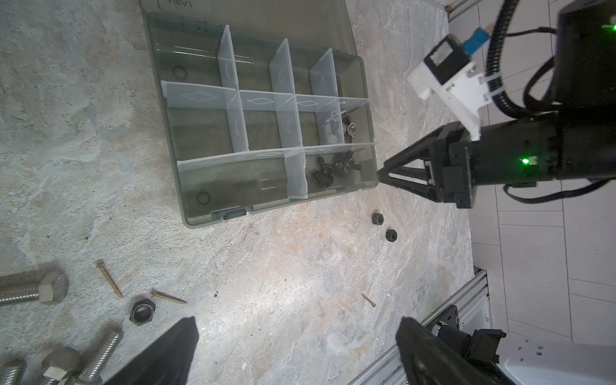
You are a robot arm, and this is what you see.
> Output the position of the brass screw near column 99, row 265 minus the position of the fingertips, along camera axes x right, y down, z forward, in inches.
[-7.8, 0.2, 4.8]
